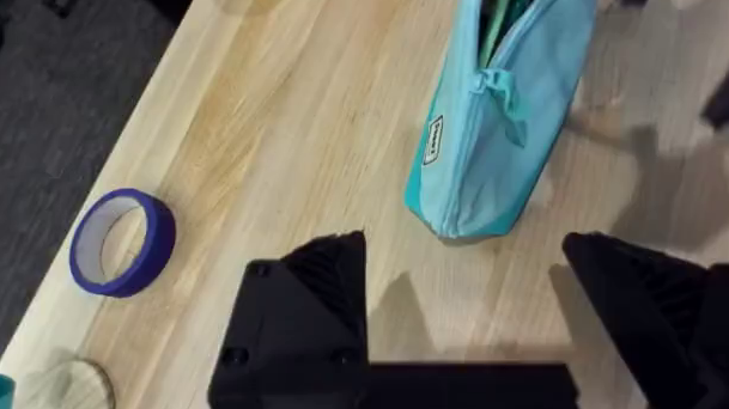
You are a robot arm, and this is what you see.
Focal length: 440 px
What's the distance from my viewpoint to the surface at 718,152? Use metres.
0.268
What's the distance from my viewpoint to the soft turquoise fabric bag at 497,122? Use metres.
0.239
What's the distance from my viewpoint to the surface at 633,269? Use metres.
0.168
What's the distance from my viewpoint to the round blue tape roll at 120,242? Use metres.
0.413
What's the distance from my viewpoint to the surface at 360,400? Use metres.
0.102
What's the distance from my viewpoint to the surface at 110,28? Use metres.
2.133
